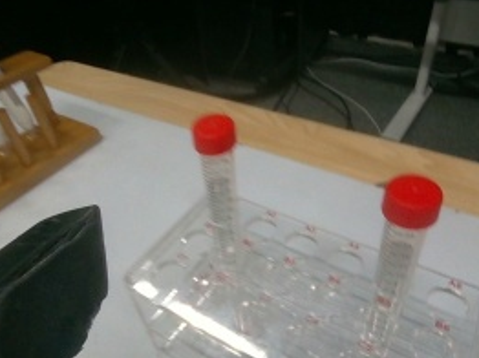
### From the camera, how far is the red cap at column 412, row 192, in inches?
6

